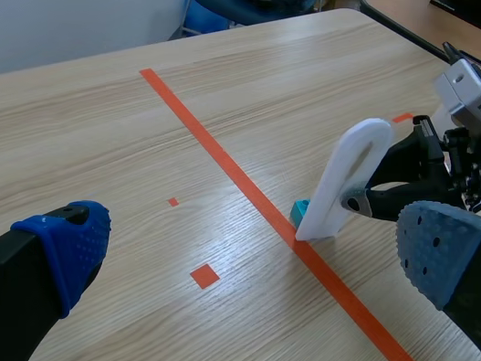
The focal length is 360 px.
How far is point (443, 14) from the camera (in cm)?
81.7
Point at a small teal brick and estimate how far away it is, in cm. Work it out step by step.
Pixel: (298, 209)
Opposite edges: (293, 222), (303, 199)
Apparent span = sqrt((303 - 293)^2 + (222 - 199)^2) = 25 px
Physical span ≈ 2.6 cm
Distance = focal length * physical span / apparent span = 360 * 2.6 / 25 = 37.4 cm
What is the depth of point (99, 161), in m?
0.40
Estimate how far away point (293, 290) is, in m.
0.33
